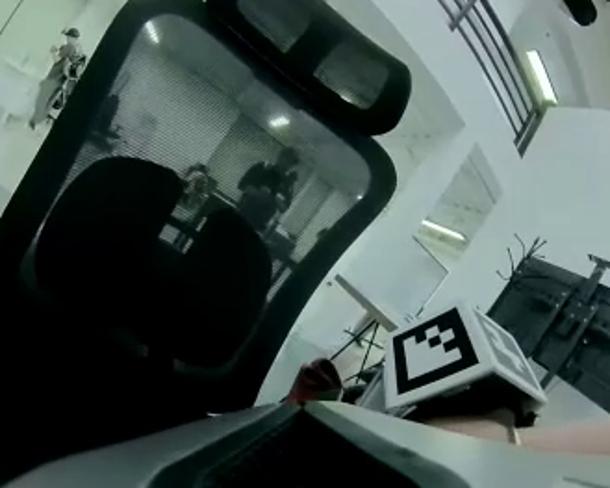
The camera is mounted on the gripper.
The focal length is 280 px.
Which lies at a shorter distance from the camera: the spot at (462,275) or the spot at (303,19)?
The spot at (303,19).
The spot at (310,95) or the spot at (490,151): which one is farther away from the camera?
The spot at (490,151).
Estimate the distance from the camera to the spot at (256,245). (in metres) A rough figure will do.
0.41 m.
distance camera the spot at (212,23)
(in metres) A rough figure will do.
0.36 m.
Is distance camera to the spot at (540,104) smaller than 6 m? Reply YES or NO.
YES.
